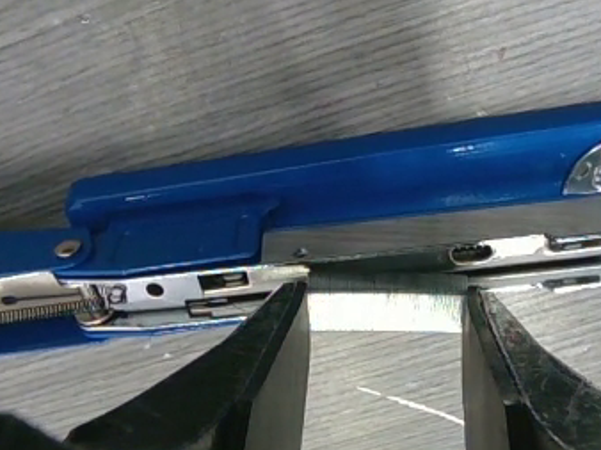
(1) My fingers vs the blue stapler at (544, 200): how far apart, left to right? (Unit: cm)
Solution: right by 3.9 cm
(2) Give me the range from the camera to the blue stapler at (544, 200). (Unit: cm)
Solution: approx. 16.5 cm
